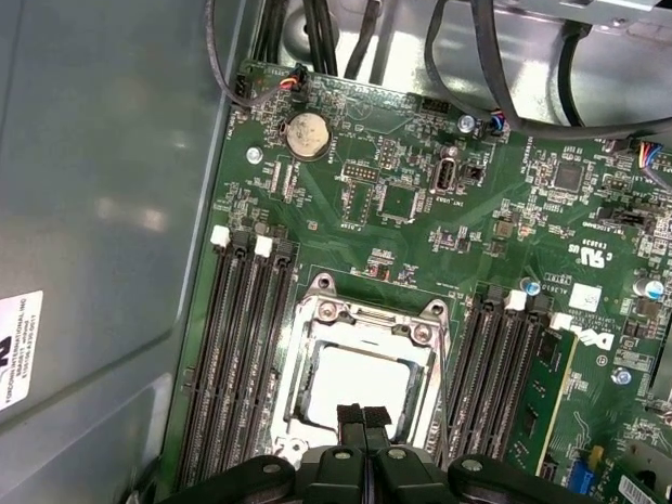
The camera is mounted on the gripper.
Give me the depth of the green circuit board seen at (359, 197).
8.1 inches
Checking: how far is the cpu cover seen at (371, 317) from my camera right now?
8.0 inches
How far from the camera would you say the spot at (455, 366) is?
8.1 inches
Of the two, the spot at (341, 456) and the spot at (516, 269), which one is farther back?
the spot at (516, 269)
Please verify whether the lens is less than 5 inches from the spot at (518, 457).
no
